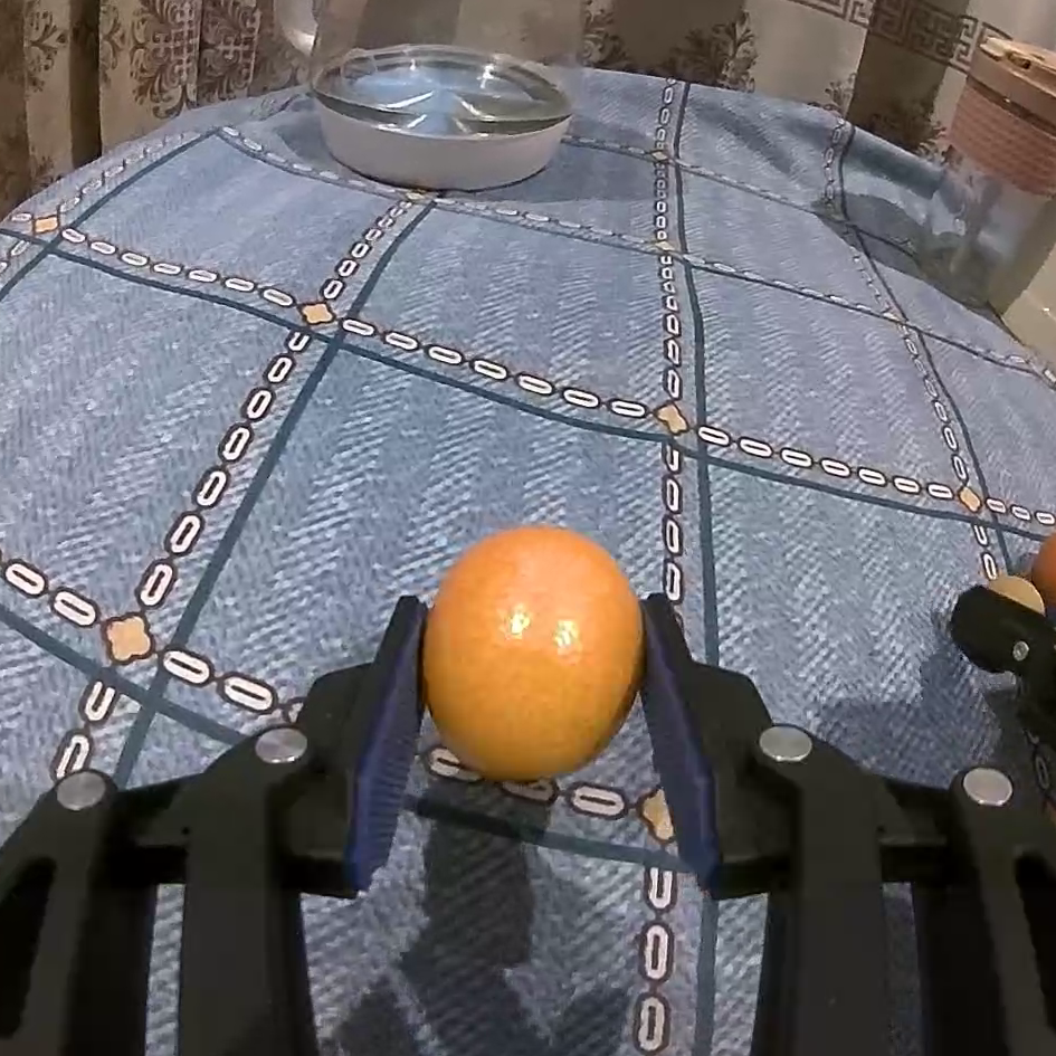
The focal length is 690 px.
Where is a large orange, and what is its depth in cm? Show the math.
Location: (530, 640)
Opposite edges: (422, 653), (640, 653)
Size in the image = 640 − 422 = 218 px
True size ≈ 3.4 cm
Distance = focal length × true size ÷ size in the image = 690 × 3.4 ÷ 218 = 10.8 cm
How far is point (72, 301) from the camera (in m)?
0.196
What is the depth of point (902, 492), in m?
0.227
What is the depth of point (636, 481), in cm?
20.7
